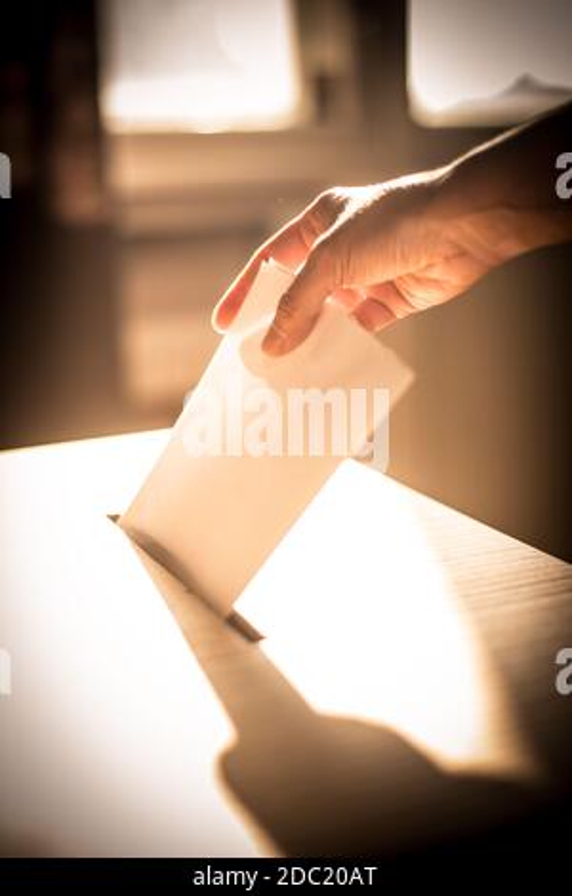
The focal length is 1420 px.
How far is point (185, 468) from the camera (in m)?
0.67
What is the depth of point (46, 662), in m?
0.58
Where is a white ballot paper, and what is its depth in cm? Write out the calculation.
Pixel: (262, 443)
Endpoints: (170, 569), (353, 321)
Apparent span = sqrt((353 - 170)^2 + (569 - 321)^2) = 308 px
Physical span: about 13.5 cm
Depth = focal length * physical span / apparent span = 1420 * 13.5 / 308 = 62.2 cm
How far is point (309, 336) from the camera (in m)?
0.61
